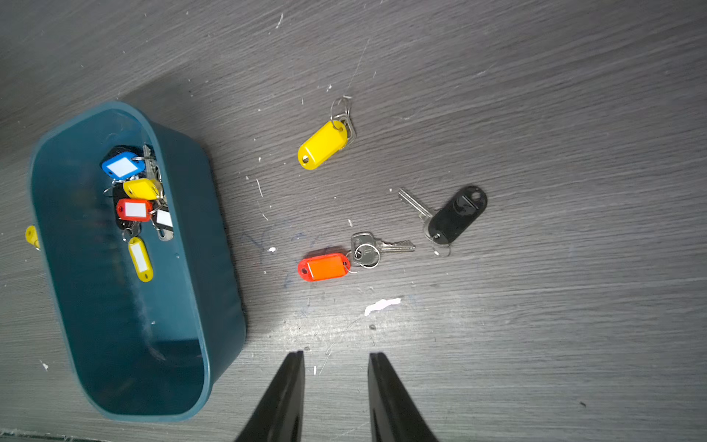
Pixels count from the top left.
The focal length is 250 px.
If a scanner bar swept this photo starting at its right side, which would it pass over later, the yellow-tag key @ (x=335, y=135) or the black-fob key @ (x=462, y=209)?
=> The yellow-tag key.
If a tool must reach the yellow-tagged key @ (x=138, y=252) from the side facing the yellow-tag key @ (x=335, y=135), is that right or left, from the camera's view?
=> Right.
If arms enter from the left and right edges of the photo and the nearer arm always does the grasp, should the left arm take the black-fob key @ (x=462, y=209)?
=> No.
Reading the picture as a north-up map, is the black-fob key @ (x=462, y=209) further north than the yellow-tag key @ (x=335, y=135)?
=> No.
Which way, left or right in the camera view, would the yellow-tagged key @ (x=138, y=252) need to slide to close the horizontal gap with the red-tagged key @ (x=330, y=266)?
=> Right.
